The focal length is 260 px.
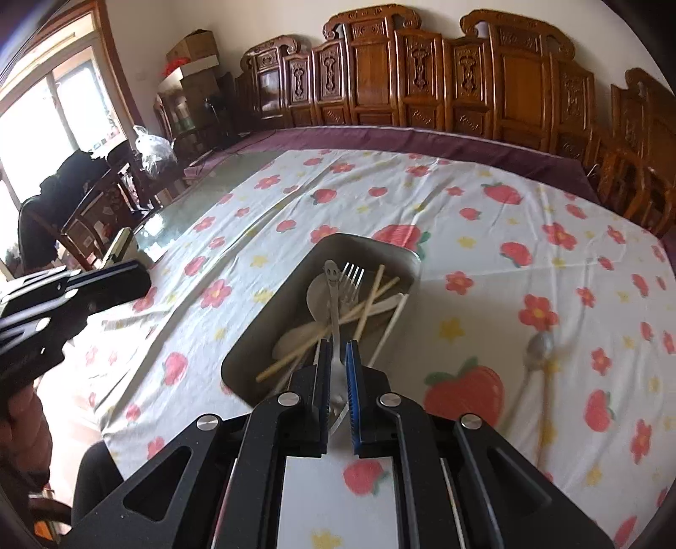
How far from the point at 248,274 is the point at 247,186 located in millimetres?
334

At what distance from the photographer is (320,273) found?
1.012ft

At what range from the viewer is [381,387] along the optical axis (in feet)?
0.297

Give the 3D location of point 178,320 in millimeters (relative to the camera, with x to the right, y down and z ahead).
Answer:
(-236, 53, 335)

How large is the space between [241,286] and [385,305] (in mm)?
206

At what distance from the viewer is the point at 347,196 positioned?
0.457 m

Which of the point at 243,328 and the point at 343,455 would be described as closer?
the point at 343,455

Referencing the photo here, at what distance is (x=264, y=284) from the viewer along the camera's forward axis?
1.143ft

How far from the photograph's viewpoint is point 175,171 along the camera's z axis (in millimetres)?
1402

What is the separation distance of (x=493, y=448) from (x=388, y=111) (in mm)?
1328

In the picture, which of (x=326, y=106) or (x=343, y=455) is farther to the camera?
(x=326, y=106)

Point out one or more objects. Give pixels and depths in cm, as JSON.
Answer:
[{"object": "smiley-handled spoon", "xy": [331, 287], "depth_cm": 28.4}, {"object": "metal tray", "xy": [270, 321], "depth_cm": 25.9}, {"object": "single spoon", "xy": [538, 348], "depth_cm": 20.7}, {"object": "floral tablecloth", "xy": [486, 262], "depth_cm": 29.9}]

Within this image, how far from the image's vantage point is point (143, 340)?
324 millimetres

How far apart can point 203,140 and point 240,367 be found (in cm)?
172.1

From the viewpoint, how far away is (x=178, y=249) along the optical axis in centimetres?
47.0

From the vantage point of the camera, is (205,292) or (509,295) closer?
(509,295)

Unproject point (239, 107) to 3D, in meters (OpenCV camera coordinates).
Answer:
(-0.697, -1.281, 1.458)

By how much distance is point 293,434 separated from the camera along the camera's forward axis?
6.9cm
